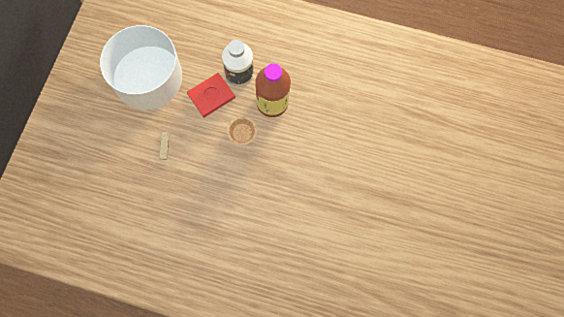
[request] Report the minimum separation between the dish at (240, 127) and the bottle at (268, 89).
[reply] 2.7 cm
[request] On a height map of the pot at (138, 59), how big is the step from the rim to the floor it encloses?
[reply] 8.4 cm
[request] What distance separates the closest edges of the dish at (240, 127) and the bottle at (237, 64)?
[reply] 7.0 cm
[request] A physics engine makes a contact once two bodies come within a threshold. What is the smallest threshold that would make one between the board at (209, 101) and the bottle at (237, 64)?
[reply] 0.7 cm
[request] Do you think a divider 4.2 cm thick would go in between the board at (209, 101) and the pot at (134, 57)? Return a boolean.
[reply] false
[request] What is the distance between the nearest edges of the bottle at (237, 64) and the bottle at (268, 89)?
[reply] 3.0 cm
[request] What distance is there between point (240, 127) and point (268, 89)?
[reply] 13.2 cm
